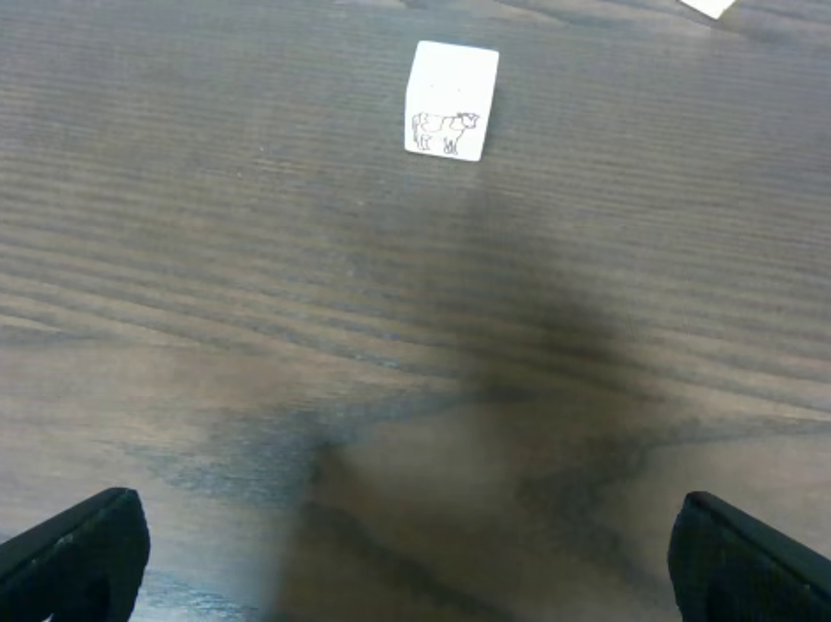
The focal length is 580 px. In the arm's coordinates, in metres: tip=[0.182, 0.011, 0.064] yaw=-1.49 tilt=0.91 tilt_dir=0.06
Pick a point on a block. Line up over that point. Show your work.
Block: pixel (453, 69)
Where the gripper would land: (392, 555)
Gap right in the image ≈ 0.020 m
Gap up in the image ≈ 0.163 m
Image right, in the arm's axes = (cos(yaw), sin(yaw)) = (cos(-1.49), sin(-1.49)) = (0.081, -0.997)
Image up, in the arm's axes = (-sin(yaw), cos(yaw)) = (0.997, 0.081)
Move = gap right × image right + gap up × image up = 0.020 × (0.081, -0.997) + 0.163 × (0.997, 0.081) = (0.164, -0.007) m
Target = tip + move = (0.182, 0.011) + (0.164, -0.007) = (0.346, 0.004) m
Distance to move = √(0.164² + (-0.007)²) = 0.164 m
Lined up before the move (within 0.02 m)? 0.164 ≥ 0.02, so no
